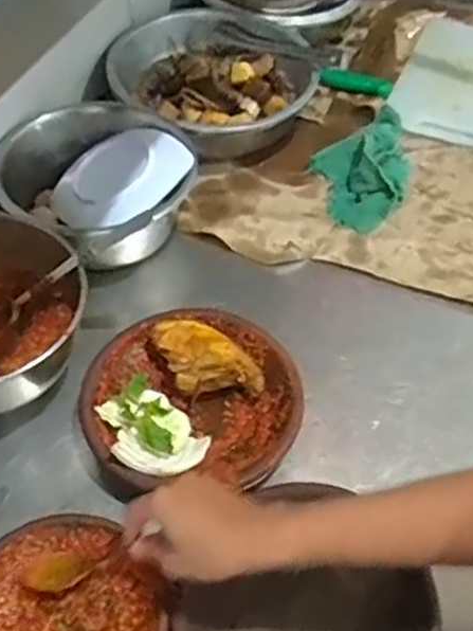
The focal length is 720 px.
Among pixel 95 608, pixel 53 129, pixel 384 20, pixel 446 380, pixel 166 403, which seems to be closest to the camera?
pixel 95 608

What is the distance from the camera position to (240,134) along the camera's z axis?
2.941ft

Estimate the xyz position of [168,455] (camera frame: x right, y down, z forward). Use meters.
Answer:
(-0.060, 0.125, 0.631)

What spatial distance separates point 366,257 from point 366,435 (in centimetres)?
24.4

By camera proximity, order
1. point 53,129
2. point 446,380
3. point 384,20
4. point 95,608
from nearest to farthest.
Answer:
1. point 95,608
2. point 446,380
3. point 53,129
4. point 384,20

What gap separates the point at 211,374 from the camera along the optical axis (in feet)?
2.22

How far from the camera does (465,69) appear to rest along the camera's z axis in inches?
43.60

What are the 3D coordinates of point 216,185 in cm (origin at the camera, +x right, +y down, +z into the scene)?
(-2.5, -16.4, 92.8)

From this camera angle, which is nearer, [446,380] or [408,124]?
[446,380]

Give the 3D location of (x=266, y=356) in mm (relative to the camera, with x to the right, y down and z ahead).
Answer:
(29, 41, 700)

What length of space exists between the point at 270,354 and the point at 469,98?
598 mm

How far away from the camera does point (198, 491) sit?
516mm

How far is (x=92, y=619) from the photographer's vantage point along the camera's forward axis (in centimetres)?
56.1

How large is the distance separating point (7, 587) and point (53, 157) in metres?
0.48

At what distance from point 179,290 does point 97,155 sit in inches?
6.84

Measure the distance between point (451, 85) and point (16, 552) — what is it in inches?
35.04

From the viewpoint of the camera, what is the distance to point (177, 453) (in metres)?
0.64

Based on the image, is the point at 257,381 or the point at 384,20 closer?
the point at 257,381

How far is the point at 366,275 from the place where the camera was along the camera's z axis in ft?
2.70

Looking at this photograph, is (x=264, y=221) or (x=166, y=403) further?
(x=264, y=221)

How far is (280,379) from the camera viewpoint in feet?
2.26

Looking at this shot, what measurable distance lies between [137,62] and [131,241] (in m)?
0.32

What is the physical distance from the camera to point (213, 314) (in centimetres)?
72.2
